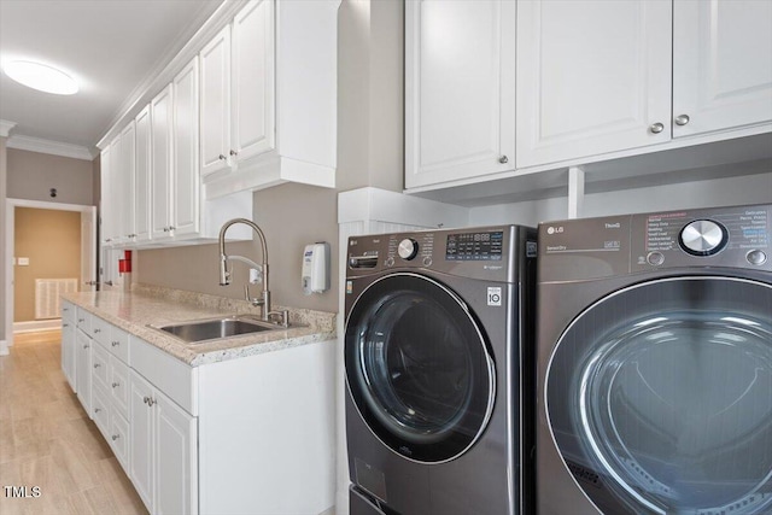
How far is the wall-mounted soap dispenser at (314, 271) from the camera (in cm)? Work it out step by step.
Edge pixels: (315, 242), (315, 293)
True size ≈ 22.9 cm
Apparent size = 293 - 242 = 51 px
Focal length ≈ 390 px
Depth = focal length * true size / apparent size = 390 * 22.9 / 51 = 175.1 cm
